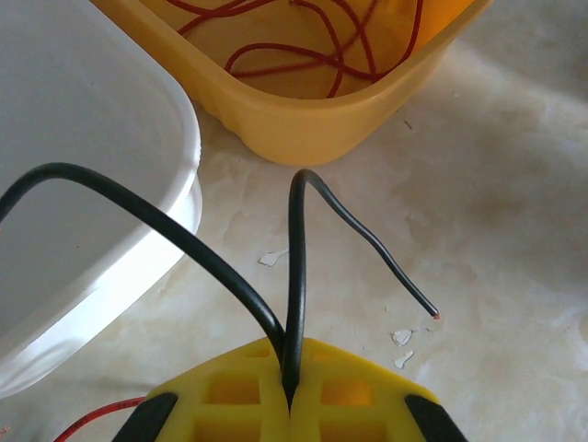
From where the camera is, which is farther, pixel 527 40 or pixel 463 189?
pixel 527 40

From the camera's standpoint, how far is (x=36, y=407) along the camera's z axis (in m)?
0.152

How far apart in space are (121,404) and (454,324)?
0.504ft

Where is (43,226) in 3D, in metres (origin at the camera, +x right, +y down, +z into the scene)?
(-0.128, 0.003, 0.181)

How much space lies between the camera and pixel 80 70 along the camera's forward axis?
0.708 feet

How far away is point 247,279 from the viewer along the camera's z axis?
17.6 cm

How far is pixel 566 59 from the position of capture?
0.777 feet

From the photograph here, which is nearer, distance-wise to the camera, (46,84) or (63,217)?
(63,217)

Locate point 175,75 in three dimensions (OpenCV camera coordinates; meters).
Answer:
(-0.060, -0.073, 0.180)

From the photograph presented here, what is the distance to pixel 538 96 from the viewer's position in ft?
0.737

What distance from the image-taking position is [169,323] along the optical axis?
6.57 inches

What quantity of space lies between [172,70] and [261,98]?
0.221 ft

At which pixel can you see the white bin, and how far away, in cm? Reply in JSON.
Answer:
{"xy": [92, 138], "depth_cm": 20.1}

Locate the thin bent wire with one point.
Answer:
(296, 276)

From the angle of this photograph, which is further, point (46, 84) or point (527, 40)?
point (527, 40)

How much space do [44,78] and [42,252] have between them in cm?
11.3

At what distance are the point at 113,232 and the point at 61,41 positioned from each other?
0.447 ft

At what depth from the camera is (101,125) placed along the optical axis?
204mm

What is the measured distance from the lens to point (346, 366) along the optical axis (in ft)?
0.244
